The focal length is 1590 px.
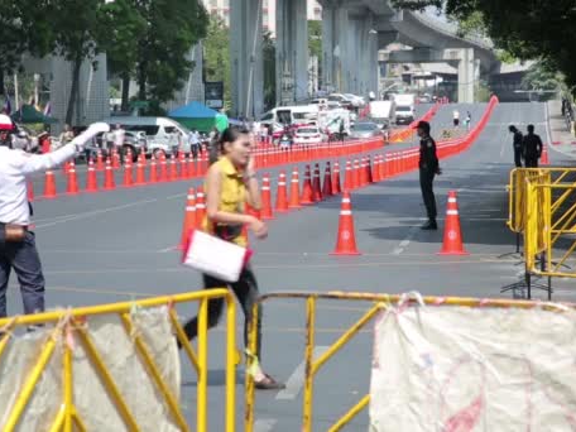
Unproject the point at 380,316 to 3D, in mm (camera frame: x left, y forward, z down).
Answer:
(-403, 6884, 436)

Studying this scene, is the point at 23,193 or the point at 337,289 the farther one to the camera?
the point at 337,289

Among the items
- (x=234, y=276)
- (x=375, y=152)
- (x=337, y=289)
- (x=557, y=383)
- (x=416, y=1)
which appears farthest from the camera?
(x=375, y=152)

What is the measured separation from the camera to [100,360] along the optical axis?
624 cm

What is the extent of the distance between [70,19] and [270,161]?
11.6 metres

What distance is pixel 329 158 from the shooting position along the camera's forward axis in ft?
230

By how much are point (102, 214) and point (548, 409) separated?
24.3 metres

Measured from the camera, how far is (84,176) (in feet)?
163

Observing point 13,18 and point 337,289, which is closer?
point 337,289

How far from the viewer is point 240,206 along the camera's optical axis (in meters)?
10.2

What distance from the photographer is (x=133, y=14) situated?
74.9 metres

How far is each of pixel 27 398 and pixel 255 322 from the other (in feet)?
6.94

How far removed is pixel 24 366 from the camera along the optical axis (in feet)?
19.4

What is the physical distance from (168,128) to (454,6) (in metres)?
43.7

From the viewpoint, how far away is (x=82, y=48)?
232 ft

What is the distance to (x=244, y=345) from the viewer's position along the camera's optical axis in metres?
11.5

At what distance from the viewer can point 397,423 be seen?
6837 mm

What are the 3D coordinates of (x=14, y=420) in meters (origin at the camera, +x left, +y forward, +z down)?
(1.00, 5.79, 0.74)

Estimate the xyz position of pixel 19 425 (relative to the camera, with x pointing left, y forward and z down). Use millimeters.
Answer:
(992, 5874, 773)

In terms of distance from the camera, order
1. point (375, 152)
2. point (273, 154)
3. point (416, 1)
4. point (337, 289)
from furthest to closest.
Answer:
point (375, 152) > point (273, 154) > point (416, 1) > point (337, 289)

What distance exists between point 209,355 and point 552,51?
21853 mm

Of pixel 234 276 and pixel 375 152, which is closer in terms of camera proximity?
pixel 234 276

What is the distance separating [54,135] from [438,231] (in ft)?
182
